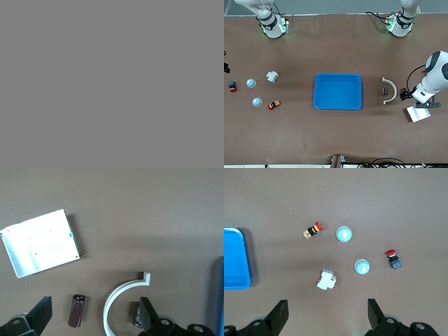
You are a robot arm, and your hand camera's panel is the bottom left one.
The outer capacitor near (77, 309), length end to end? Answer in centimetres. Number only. 6.6
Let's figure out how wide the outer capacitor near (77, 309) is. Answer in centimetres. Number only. 2.7
